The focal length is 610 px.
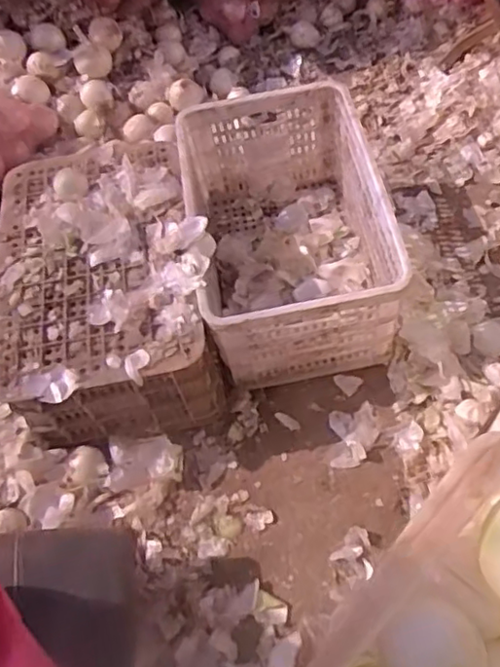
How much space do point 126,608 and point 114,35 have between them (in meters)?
1.249

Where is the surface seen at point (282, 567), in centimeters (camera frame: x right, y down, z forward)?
(5.9, 40.0, 110.2)

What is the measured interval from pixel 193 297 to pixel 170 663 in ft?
1.852

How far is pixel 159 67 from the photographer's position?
1496 millimetres

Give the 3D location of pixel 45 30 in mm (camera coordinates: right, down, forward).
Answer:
(-493, -735, 1456)

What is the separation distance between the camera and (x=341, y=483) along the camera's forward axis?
1.151m

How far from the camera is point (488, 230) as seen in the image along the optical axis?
1372 mm

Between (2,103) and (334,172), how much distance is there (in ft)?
2.449

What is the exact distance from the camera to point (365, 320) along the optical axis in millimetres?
1080

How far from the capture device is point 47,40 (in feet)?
4.729

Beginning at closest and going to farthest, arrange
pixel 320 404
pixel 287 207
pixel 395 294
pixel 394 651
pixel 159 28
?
pixel 394 651 → pixel 395 294 → pixel 320 404 → pixel 287 207 → pixel 159 28

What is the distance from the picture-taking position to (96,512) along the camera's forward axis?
1.142 meters

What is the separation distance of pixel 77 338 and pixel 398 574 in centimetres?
79.2

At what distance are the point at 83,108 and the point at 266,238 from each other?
561 millimetres

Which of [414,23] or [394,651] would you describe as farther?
[414,23]

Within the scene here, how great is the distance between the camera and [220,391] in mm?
1190

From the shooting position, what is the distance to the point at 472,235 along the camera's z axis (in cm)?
136.7

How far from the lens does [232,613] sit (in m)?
1.062

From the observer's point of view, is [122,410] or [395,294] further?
[122,410]

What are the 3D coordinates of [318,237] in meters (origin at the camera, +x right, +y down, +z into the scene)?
(0.152, -0.214, 1.325)

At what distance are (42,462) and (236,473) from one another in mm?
349

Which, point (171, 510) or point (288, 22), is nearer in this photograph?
point (171, 510)

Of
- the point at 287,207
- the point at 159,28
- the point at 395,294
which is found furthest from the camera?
the point at 159,28
